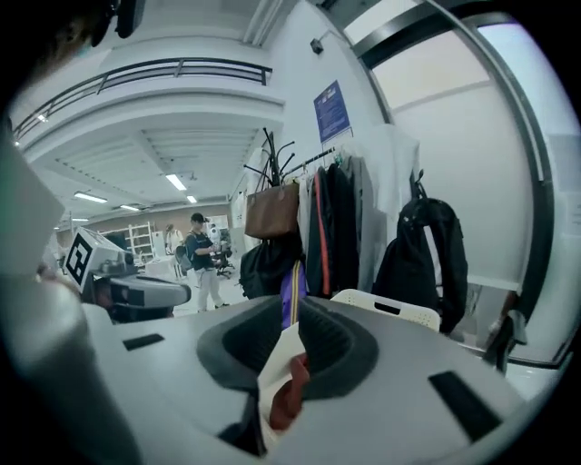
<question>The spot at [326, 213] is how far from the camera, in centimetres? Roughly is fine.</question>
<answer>approximately 64 centimetres</answer>
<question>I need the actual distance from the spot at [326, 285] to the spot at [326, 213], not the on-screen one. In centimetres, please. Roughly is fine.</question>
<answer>approximately 36 centimetres</answer>
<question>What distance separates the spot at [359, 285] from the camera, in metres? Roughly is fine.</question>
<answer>approximately 0.52 metres</answer>
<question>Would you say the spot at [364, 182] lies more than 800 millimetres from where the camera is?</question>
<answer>no</answer>
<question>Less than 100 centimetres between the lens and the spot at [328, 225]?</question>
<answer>yes</answer>
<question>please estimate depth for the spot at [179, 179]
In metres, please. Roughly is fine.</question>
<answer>approximately 2.61 metres</answer>
